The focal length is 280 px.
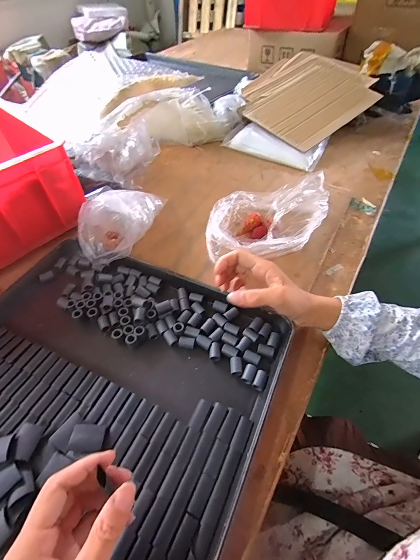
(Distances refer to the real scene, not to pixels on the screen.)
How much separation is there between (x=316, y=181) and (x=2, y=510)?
0.592 meters

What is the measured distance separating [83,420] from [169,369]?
0.346 feet

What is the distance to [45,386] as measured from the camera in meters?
0.327

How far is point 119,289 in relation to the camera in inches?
16.30

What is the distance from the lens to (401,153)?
69.3cm

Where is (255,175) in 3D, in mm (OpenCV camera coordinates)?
(101, -232, 625)

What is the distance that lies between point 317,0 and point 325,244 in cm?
95.9

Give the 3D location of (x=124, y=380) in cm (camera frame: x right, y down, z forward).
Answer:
(-10.1, 11.9, 33.2)

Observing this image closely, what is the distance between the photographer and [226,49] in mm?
1343

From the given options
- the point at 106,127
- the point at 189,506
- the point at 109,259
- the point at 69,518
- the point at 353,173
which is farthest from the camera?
the point at 353,173

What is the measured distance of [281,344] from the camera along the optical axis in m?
0.358

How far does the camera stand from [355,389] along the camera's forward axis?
1036 mm

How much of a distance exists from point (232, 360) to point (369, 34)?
1.244 metres

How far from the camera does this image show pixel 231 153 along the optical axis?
0.721 metres

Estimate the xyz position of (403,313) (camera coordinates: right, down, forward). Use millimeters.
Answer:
(229, 39, 333)

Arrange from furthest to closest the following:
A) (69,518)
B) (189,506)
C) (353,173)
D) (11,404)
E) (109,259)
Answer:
1. (353,173)
2. (109,259)
3. (11,404)
4. (189,506)
5. (69,518)

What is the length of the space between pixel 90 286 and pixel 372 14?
1.233 meters

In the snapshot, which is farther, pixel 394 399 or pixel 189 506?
pixel 394 399

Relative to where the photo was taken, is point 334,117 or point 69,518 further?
point 334,117

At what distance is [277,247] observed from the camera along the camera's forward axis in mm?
458

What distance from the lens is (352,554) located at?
33.5cm

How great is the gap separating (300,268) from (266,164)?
0.344 m

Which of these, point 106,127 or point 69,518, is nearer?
point 69,518
